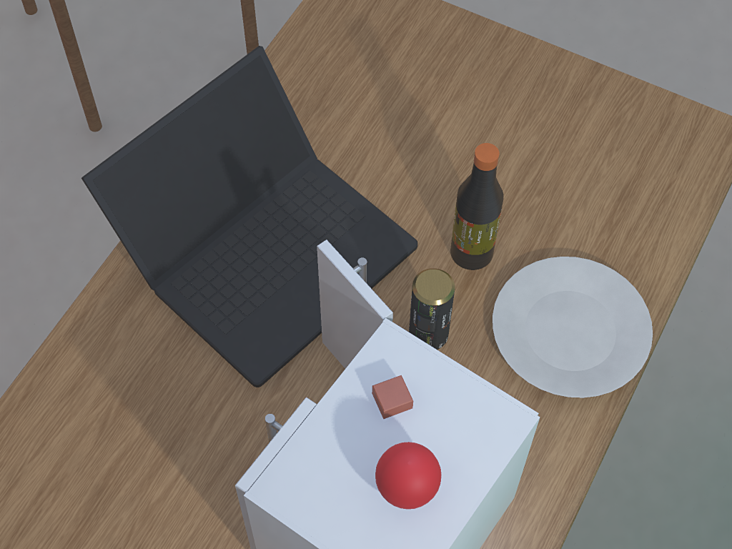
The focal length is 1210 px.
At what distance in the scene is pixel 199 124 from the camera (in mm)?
1607

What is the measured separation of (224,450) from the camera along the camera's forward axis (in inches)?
60.00

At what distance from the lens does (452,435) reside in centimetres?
127.1

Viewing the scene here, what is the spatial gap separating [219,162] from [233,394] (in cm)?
31.9

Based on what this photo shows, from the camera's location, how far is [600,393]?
1546 millimetres

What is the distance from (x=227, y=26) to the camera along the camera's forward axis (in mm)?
2739

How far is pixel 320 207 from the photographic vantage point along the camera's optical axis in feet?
5.57

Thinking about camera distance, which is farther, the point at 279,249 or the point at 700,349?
the point at 700,349

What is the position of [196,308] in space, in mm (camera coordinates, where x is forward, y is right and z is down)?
(1614, -227, 45)

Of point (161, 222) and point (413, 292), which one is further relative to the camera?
point (161, 222)

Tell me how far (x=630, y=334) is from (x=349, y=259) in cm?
39.0

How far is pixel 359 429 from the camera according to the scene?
50.15 inches

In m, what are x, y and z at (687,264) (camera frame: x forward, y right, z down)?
(1.667, 0.444, -0.013)

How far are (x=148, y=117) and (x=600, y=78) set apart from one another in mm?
1133

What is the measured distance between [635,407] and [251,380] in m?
0.97

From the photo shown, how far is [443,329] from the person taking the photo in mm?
1551

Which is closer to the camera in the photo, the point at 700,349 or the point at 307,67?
the point at 307,67

